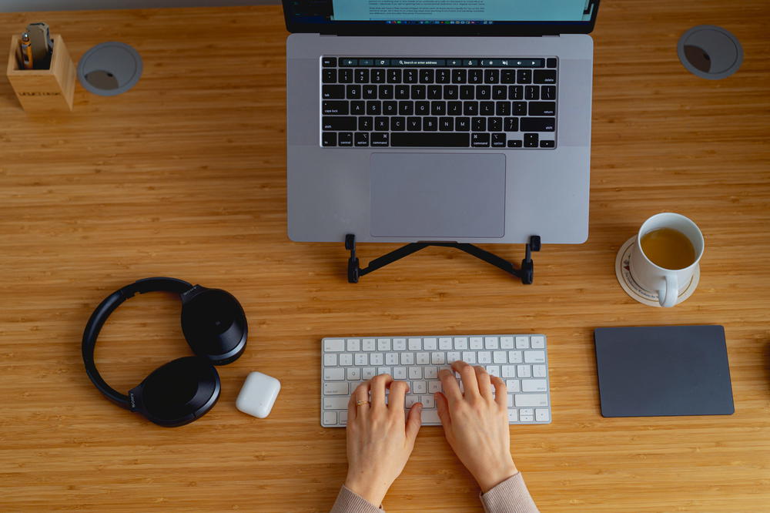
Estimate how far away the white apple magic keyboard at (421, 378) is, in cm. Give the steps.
Endpoints: (320, 382), (548, 378)
Real size ≈ 34.4 cm
Apparent size = √((548 − 320)² + (382 − 378)²) = 228 px
Focal length ≈ 670 px
Depth = focal length × real size ÷ apparent size = 670 × 34.4 ÷ 228 = 101.1 cm
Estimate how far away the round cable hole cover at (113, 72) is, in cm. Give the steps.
Endpoints: (76, 69), (142, 69)
Real size ≈ 11.5 cm
Apparent size = 142 − 76 = 66 px
Depth = focal length × real size ÷ apparent size = 670 × 11.5 ÷ 66 = 116.7 cm
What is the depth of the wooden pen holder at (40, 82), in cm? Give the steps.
Endpoints: (53, 34), (53, 111)
Real size ≈ 12.8 cm
Apparent size = 111 − 34 = 77 px
Depth = focal length × real size ÷ apparent size = 670 × 12.8 ÷ 77 = 111.4 cm
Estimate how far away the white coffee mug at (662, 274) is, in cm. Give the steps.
Endpoints: (667, 212), (667, 307)
Real size ≈ 14.0 cm
Apparent size = 307 − 212 = 95 px
Depth = focal length × real size ÷ apparent size = 670 × 14.0 ÷ 95 = 98.7 cm
